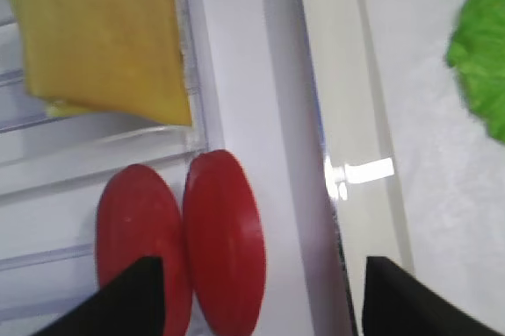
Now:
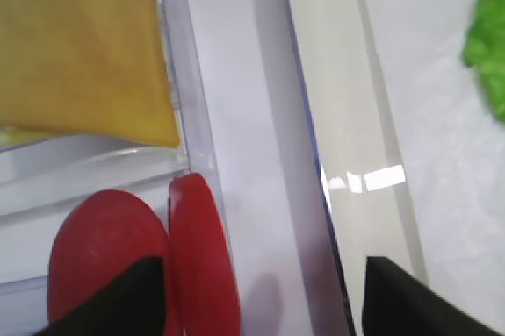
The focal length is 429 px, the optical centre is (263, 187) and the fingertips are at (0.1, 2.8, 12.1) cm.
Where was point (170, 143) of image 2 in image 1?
[185, 125]
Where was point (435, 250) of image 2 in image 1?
[416, 225]
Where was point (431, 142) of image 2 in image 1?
[417, 132]
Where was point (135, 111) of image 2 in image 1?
[155, 93]
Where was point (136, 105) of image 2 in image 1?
[156, 88]
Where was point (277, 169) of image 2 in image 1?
[281, 158]
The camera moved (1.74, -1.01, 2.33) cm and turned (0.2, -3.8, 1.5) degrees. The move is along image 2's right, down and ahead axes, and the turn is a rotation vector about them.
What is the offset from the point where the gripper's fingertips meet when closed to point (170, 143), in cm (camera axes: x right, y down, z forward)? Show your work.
In image 1: (185, 125)
Lens distortion: small
Without the rotation = (185, 125) rotated by (-0.2, 3.8, -1.5) degrees = (213, 129)
Disparity in x = 213 - 170 = 43 px
Pixels from centre = 213 - 263 = -50 px
Depth = (focal length · move right - pixels from centre · move ahead) / disparity = (429 · 1.74 - (-50) · 2.33) / 43 = (746.46 - (-116.5)) / 43 = 862.96 / 43 = 20.1 cm
Right of the camera = (x - centre x) · depth / focal length = (170 - 263) · 20.1 / 429 = -4.4 cm
Down from the camera = (y - centre y) · depth / focal length = (143 - 187) · 20.1 / 429 = -2.1 cm
From the fingertips = (right, down, depth) - fingertips = (-4.4, -2.1, 20.1) - (0.1, 2.8, 12.1) = (-4.5, -4.9, 8.0) cm
Between the fingers? no
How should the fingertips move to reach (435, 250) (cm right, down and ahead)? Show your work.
In image 1: (416, 225)
Lens distortion: small
Without the rotation = (416, 225) rotated by (-0.2, 3.8, -1.5) degrees = (450, 223)
Disparity in y = 223 - 250 = -27 px
Pixels from centre = 223 - 187 = 36 px
Depth = (focal length · move down - pixels from centre · move ahead) / disparity = (429 · (-1.01) - 36 · 2.33) / (-27) = (-433.29 - 83.88) / (-27) = -517.17 / (-27) = 19.2 cm
Right of the camera = (x - centre x) · depth / focal length = (435 - 263) · 19.2 / 429 = 7.7 cm
Down from the camera = (y - centre y) · depth / focal length = (250 - 187) · 19.2 / 429 = 2.8 cm
From the fingertips = (right, down, depth) - fingertips = (7.7, 2.8, 19.2) - (0.1, 2.8, 12.1) = (7.6, 0.0, 7.1) cm
Between the fingers? no
